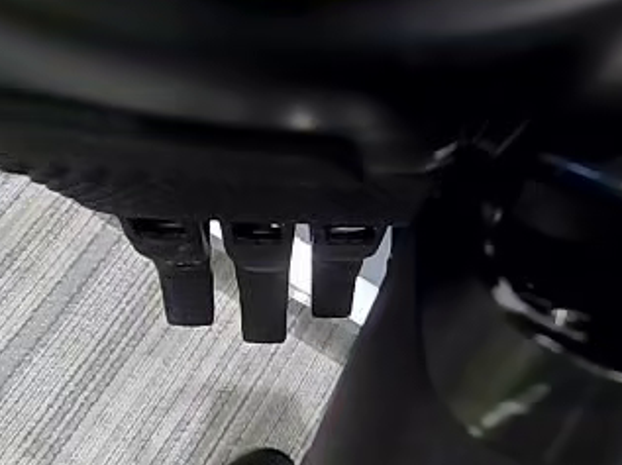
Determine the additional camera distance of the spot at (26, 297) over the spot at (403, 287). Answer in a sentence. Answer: The offset in depth of the spot at (26, 297) relative to the spot at (403, 287) is 54.9 centimeters.
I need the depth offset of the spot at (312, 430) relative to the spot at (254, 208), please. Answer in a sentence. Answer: The spot at (312, 430) is more remote from the camera than the spot at (254, 208) by 55.0 centimeters.
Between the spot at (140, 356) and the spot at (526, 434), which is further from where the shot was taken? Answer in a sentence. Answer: Of the spot at (526, 434) and the spot at (140, 356), the more distant from the viewpoint is the spot at (140, 356).
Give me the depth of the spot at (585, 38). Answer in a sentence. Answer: Seen from the camera, the spot at (585, 38) lies at a depth of 5.5 centimeters.
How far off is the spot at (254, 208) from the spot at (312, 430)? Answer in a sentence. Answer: The straight-line distance between the spot at (312, 430) and the spot at (254, 208) is 59.2 centimeters.
